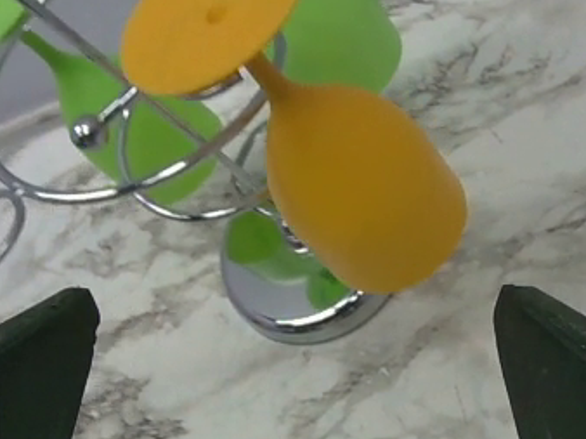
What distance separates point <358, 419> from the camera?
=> 16.7 in
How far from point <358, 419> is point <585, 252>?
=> 6.8 in
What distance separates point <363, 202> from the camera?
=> 11.3 in
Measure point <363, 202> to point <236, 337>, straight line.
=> 9.4 in
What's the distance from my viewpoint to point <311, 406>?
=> 17.5 in
